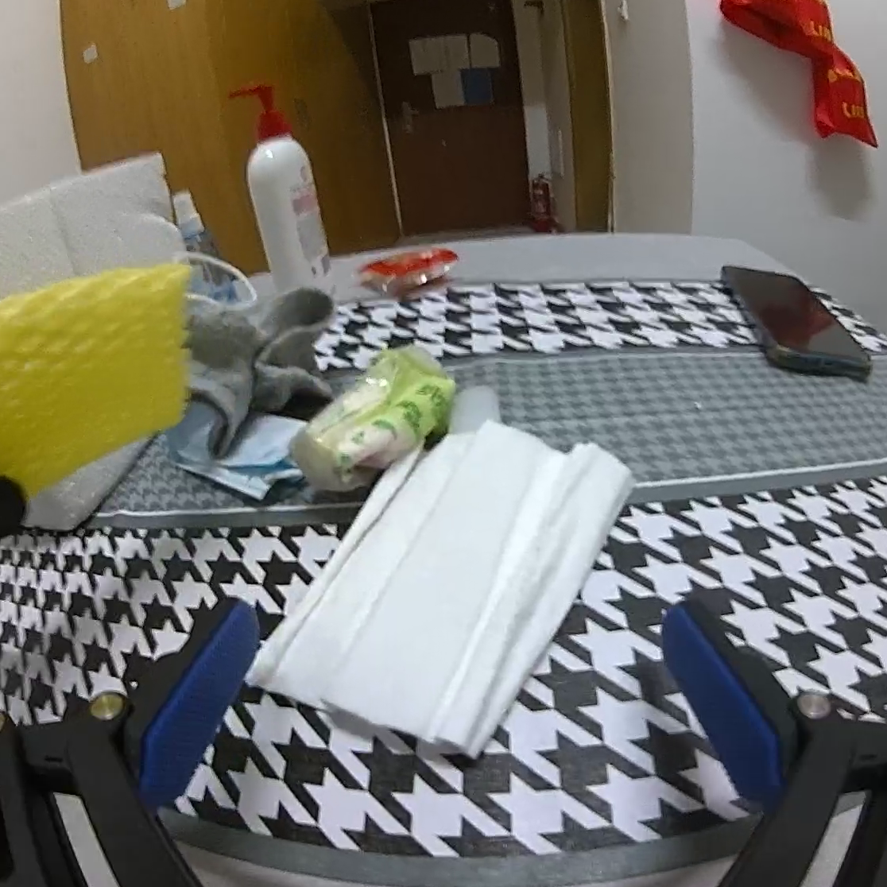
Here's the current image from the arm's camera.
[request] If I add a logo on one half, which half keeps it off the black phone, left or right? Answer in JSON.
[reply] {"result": "left"}
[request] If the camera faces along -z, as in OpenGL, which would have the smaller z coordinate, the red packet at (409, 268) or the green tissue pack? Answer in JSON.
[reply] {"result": "the red packet"}
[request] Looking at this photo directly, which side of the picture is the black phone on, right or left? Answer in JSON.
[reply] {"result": "right"}
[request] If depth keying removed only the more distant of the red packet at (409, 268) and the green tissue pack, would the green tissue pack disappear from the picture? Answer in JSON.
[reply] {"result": "no"}
